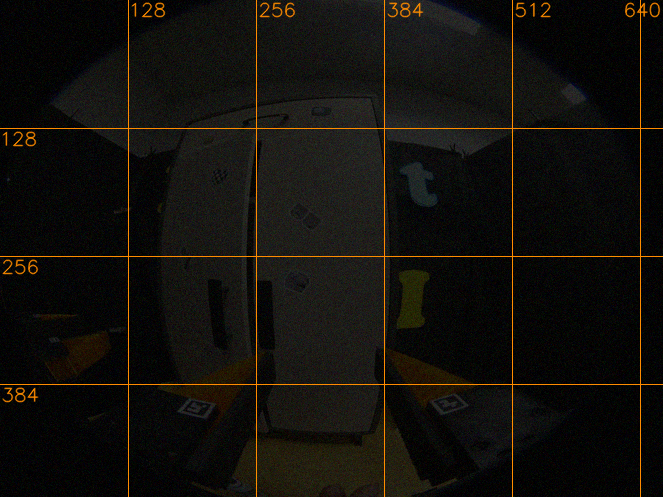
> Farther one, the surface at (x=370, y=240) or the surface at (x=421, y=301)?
the surface at (x=421, y=301)
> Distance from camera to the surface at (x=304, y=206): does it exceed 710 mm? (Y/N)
N
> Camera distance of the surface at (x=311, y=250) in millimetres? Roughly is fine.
roughly 382 mm
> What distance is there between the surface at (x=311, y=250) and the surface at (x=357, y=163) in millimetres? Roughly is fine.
roughly 213 mm
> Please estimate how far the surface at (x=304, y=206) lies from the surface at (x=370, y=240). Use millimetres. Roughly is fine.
roughly 137 mm
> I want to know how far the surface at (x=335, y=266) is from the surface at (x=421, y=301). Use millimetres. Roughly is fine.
roughly 827 mm
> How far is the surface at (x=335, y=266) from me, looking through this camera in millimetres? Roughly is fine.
roughly 378 mm
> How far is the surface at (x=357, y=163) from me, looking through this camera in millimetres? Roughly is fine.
roughly 404 mm
